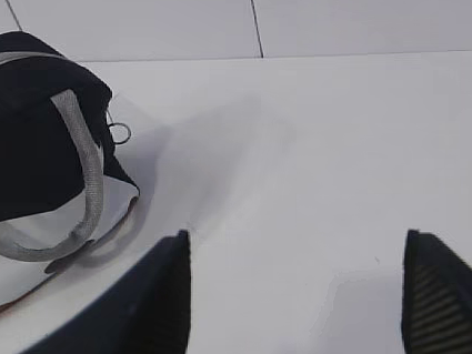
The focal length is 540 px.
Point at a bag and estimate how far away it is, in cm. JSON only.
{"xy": [36, 184], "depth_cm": 47.4}
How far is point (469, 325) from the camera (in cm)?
8.3
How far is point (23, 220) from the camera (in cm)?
48.4
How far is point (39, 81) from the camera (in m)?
0.467
